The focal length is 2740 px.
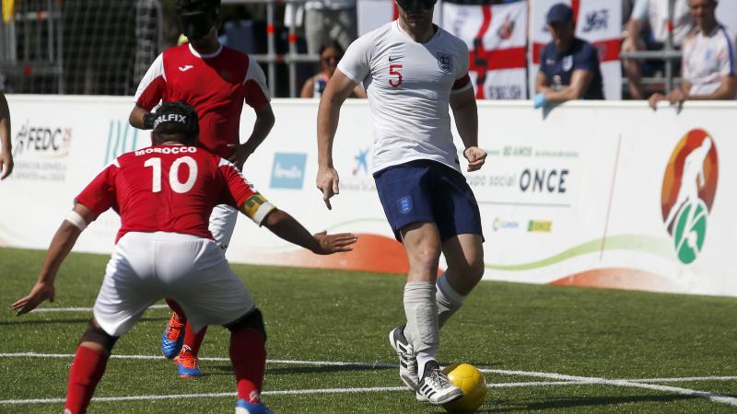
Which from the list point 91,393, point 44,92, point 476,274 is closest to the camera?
point 91,393

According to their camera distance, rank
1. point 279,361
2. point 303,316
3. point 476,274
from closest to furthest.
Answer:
1. point 476,274
2. point 279,361
3. point 303,316

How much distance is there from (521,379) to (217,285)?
14.1 ft

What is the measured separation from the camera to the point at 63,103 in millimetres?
32437

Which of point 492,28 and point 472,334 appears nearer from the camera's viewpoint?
point 472,334

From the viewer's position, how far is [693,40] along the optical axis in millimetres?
27391

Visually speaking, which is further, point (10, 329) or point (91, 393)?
point (10, 329)

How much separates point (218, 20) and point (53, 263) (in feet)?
16.9

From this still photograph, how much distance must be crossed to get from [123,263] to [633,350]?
7.16 meters

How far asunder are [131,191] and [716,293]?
1284 cm

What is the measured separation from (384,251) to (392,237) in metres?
0.23

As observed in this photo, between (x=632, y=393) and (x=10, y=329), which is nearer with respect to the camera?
(x=632, y=393)

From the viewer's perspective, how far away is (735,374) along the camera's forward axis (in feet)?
53.4

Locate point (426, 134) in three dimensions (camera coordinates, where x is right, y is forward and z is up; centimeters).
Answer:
(30, 1435, 38)

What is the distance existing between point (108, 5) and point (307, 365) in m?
32.6

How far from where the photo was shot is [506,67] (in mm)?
31031

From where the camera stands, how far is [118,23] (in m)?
47.3

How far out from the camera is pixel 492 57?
31.2 m

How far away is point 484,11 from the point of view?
3153 cm

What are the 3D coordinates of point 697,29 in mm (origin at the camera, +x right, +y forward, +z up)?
(3291, 27328, 1772)

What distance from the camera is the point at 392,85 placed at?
47.2 feet

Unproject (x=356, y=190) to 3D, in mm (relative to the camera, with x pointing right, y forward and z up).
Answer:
(-126, 27812, 164)

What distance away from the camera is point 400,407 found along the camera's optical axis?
45.7 ft
